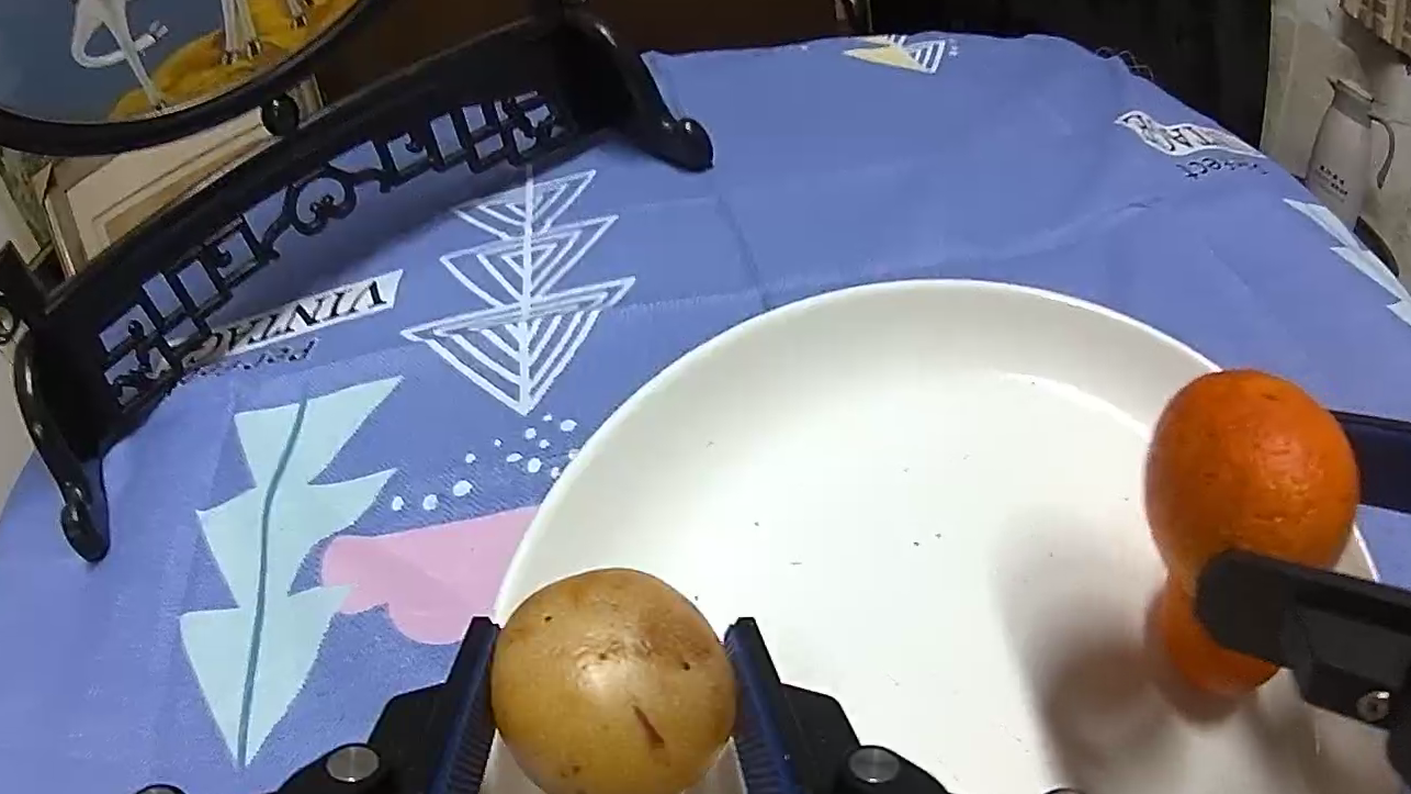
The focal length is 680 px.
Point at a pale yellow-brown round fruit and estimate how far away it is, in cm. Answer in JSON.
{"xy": [610, 672], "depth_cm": 9.5}
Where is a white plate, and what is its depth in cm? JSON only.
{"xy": [903, 474], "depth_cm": 18.3}
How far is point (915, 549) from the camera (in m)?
0.169
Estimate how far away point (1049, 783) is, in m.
0.123
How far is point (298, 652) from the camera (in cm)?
19.5
